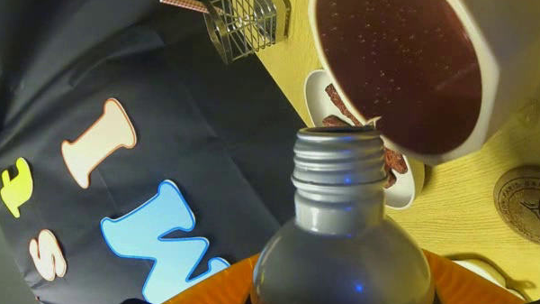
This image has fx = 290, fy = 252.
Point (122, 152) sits 699 mm from the camera.
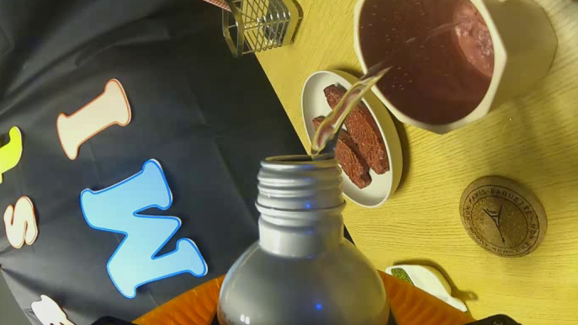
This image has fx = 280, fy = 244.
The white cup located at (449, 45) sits 142 mm from the camera.
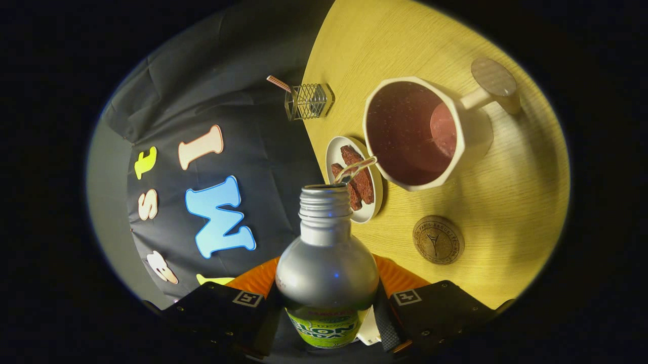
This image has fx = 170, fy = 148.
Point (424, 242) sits 207 mm from the camera.
